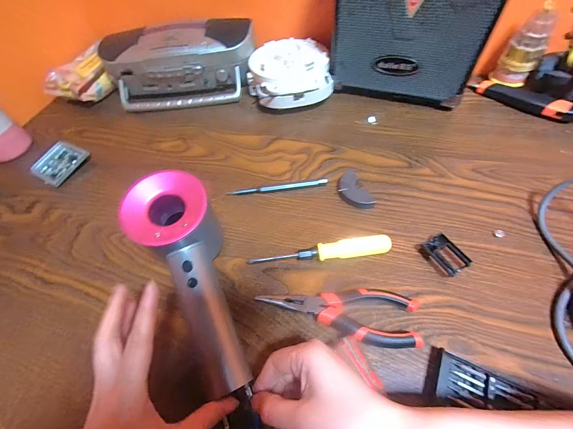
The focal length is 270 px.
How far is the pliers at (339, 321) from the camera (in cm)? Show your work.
Opposite edges: (255, 298), (422, 346)
True span parallel to the image plane ≈ 17.5 cm
Span in pixels = √((422 − 255)² + (346 − 298)²) = 174 px
Distance = focal length × true span ÷ span in pixels = 270 × 17.5 ÷ 174 = 27.2 cm
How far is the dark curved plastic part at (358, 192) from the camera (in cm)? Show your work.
Opposite edges: (344, 172), (371, 207)
True span parallel to the image plane ≈ 5.7 cm
Span in pixels = √((371 − 344)² + (207 − 172)²) = 44 px
Distance = focal length × true span ÷ span in pixels = 270 × 5.7 ÷ 44 = 35.0 cm
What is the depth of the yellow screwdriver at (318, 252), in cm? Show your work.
Opposite edges: (248, 261), (392, 243)
True span parallel to the image plane ≈ 16.3 cm
Span in pixels = √((392 − 248)² + (261 − 243)²) = 145 px
Distance = focal length × true span ÷ span in pixels = 270 × 16.3 ÷ 145 = 30.4 cm
